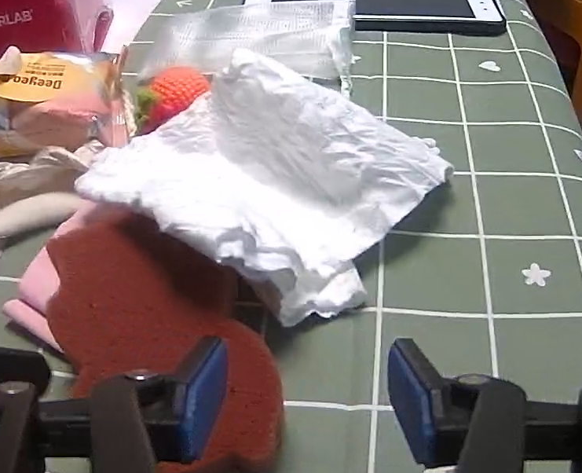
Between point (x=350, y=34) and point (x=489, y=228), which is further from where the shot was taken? Point (x=350, y=34).
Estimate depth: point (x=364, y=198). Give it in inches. 10.6 inches.
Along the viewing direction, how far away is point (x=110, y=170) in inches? 10.6 inches.
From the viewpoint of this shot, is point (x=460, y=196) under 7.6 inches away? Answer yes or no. No.
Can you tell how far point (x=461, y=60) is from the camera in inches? 15.6 inches.
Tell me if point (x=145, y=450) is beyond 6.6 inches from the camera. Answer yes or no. No.
